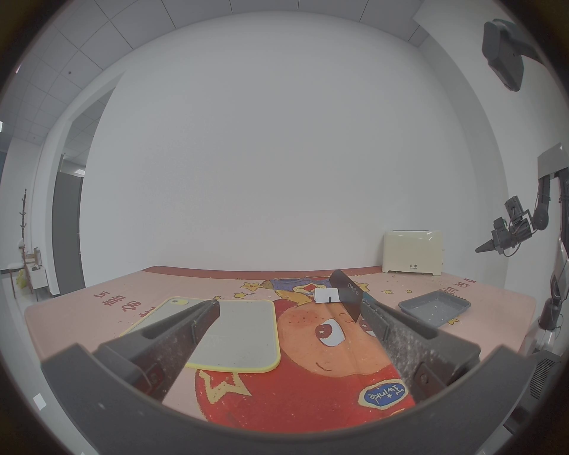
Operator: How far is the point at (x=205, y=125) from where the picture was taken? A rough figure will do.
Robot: 564 millimeters.
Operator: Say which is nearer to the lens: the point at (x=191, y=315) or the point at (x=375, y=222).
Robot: The point at (x=191, y=315).
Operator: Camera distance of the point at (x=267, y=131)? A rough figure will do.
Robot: 588 millimeters.
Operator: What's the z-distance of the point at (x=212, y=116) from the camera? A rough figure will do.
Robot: 563 millimeters.
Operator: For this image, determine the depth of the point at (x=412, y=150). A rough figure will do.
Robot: 611 millimeters.
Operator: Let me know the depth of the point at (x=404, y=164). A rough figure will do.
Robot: 615 millimeters.
